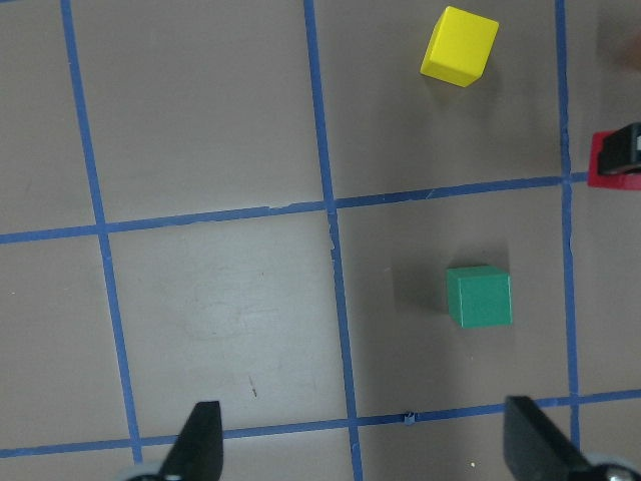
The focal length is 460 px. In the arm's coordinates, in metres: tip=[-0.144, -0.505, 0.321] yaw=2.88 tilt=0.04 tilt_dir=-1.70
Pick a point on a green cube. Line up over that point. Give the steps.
Green cube: pixel (479, 298)
Spot straight below the gripper: (339, 273)
Gap right in the picture: about 0.129 m
Gap up in the picture: about -0.019 m
Picture right, in the arm's axes = (cos(yaw), sin(yaw)) = (cos(2.88), sin(2.88)) = (-0.966, 0.259)
Picture up, in the arm's axes = (-sin(yaw), cos(yaw)) = (-0.259, -0.966)
Move = gap right * picture right + gap up * picture up = 0.129 * (-0.966, 0.259) + (-0.019) * (-0.259, -0.966) = (-0.120, 0.052) m
Target = tip + move = (-0.144, -0.505) + (-0.120, 0.052) = (-0.264, -0.453) m
Distance to move = sqrt((-0.120)^2 + 0.052^2) = 0.131 m
Already lined up (within 0.02 m)? 0.131 >= 0.02, so no
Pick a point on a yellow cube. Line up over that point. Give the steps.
Yellow cube: pixel (462, 40)
Spot straight below the gripper: (339, 273)
Gap right in the picture: about 0.110 m
Gap up in the picture: about 0.213 m
Picture right, in the arm's axes = (cos(yaw), sin(yaw)) = (cos(2.88), sin(2.88)) = (-0.966, 0.259)
Picture up, in the arm's axes = (-sin(yaw), cos(yaw)) = (-0.259, -0.966)
Move = gap right * picture right + gap up * picture up = 0.110 * (-0.966, 0.259) + 0.213 * (-0.259, -0.966) = (-0.161, -0.177) m
Target = tip + move = (-0.144, -0.505) + (-0.161, -0.177) = (-0.305, -0.682) m
Distance to move = sqrt((-0.161)^2 + (-0.177)^2) = 0.239 m
Already lined up (within 0.02 m)? 0.239 >= 0.02, so no
